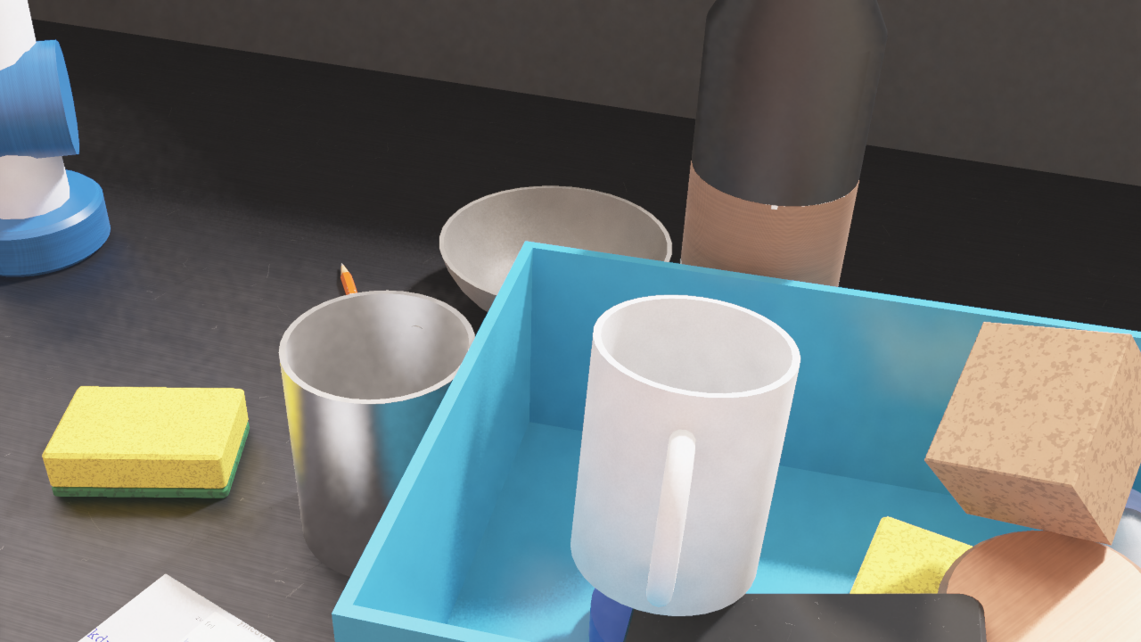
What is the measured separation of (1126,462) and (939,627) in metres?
0.104

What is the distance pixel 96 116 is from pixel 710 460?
75.6cm

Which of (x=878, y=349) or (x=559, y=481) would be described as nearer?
(x=878, y=349)

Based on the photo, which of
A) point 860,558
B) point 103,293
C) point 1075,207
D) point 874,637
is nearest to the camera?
point 874,637

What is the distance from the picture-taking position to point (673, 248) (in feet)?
2.745

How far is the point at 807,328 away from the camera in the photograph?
1.925ft

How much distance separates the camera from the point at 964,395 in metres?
0.483

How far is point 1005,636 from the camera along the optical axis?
44.0cm

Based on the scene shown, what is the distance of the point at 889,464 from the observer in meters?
0.622

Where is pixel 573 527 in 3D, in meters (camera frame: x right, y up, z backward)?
(0.001, -0.088, -0.488)

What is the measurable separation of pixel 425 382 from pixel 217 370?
6.69 inches

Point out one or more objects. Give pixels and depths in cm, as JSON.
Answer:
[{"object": "sponge", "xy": [148, 442], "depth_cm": 59.7}, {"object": "box", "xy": [1044, 429], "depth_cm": 45.1}]

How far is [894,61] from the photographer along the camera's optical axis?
0.947 metres

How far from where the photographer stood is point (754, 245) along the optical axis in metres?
0.585

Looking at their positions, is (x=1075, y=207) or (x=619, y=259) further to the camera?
(x=1075, y=207)

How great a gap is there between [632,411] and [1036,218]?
0.588 m

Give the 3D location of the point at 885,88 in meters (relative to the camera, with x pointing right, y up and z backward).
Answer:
(0.264, 0.194, -0.961)

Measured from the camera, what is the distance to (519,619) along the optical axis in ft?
1.781
